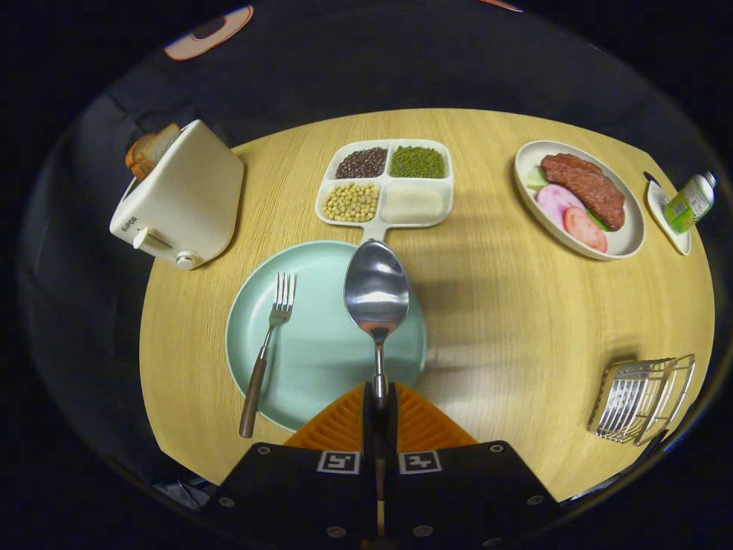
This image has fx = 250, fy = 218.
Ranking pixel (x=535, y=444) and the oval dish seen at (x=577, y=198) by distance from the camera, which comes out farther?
oval dish seen at (x=577, y=198)
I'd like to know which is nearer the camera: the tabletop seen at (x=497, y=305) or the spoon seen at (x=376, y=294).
spoon
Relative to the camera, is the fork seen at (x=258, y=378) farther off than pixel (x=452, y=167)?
no
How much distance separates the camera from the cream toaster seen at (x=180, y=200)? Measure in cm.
21.7
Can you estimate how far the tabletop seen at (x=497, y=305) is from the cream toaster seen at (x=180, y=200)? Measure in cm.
36.7
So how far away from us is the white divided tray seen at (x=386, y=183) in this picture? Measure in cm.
28.7
